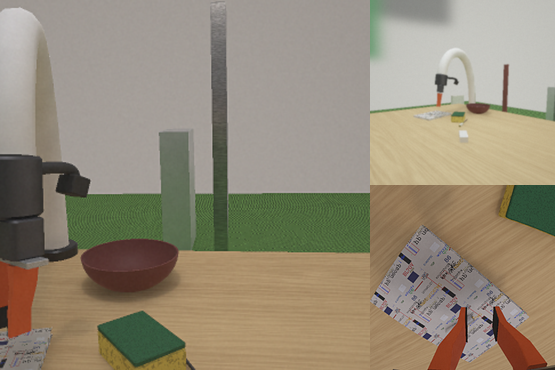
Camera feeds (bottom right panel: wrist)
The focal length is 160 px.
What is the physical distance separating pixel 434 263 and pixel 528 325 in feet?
0.56

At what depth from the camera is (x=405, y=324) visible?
0.717 feet

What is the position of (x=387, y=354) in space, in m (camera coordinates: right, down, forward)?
(-0.140, 0.143, 0.262)

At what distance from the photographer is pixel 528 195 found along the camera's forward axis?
0.13 meters

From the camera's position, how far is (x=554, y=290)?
0.21 m

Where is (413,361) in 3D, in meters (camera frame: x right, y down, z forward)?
(-0.091, 0.153, 0.267)

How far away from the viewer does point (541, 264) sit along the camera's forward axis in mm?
198

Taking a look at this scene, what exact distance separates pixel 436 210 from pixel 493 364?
0.27 meters

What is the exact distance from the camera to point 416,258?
0.18 m

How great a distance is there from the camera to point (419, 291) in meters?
0.20

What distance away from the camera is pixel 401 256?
180 mm

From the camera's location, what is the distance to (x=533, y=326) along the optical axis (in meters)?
0.24

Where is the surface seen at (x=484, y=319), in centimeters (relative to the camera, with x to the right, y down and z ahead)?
(2.9, 5.7, 21.7)

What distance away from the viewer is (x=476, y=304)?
207mm
